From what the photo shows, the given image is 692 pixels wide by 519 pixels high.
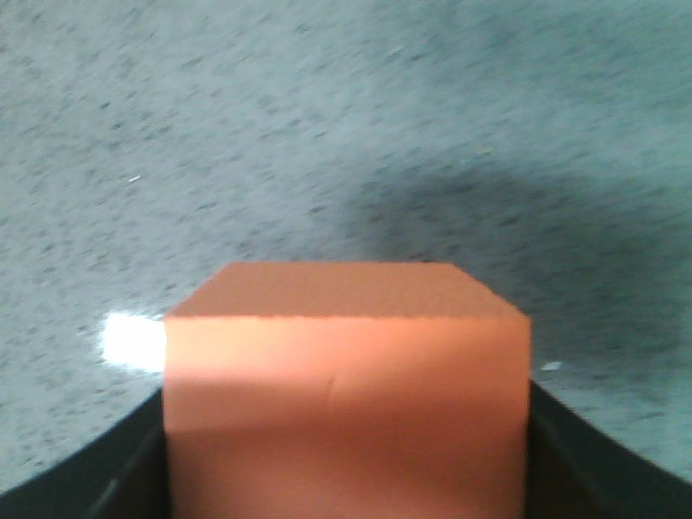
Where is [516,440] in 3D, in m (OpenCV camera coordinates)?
(0.028, 0.031, 0.085)

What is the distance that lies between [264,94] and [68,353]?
5.23 inches

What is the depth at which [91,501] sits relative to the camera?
0.065 meters

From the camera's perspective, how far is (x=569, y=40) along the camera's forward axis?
0.203 m

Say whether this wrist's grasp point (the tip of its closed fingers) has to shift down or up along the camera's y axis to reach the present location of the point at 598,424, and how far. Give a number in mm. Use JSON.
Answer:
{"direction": "down", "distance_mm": 36}

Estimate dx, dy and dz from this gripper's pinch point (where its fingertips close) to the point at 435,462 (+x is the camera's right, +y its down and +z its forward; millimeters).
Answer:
(12, 3, -29)

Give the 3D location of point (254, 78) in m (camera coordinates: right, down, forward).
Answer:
(-0.035, -0.067, 0.213)

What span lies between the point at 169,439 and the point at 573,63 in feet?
0.635

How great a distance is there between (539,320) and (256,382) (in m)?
0.150

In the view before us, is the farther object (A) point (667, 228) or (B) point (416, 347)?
(A) point (667, 228)

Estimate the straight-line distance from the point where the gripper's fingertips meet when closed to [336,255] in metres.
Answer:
0.099

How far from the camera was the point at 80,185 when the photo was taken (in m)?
0.219

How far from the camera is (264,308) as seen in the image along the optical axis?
0.091 meters

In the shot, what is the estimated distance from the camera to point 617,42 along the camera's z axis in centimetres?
20.2

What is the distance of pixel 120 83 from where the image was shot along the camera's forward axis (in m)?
0.217

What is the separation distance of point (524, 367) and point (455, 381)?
1.1cm

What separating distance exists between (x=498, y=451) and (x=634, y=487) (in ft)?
0.079

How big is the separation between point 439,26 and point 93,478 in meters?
0.192

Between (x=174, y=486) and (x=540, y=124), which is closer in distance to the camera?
(x=174, y=486)

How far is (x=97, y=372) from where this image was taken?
0.724ft

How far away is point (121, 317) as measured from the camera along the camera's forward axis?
21.9 cm

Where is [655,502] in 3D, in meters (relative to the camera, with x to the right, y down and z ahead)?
(0.036, 0.030, 0.062)

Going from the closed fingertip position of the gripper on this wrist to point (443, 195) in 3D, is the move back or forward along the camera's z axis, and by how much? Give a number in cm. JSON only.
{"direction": "forward", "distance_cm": 9.1}

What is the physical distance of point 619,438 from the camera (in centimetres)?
20.5

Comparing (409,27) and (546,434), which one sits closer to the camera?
(546,434)
